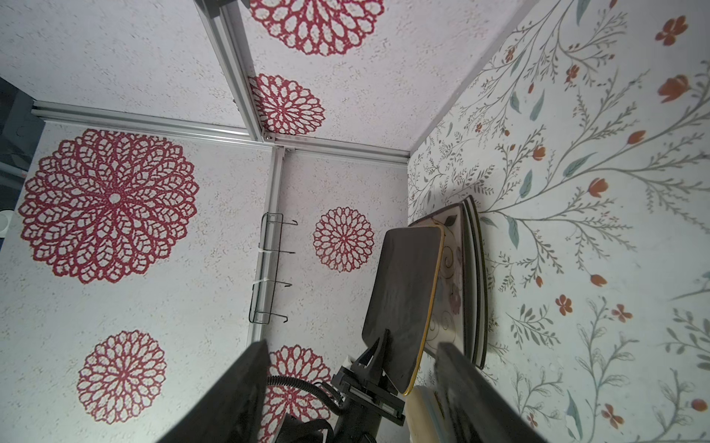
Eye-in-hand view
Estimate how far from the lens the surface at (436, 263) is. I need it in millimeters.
Approx. 328 millimeters.
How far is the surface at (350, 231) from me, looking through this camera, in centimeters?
Approx. 69.2 centimeters.
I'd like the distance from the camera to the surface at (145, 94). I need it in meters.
Approx. 0.560 meters.
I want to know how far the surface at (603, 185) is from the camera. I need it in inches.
Approx. 8.3 inches.
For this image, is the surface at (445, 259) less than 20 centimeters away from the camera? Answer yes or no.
No.
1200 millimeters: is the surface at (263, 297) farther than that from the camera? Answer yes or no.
No.
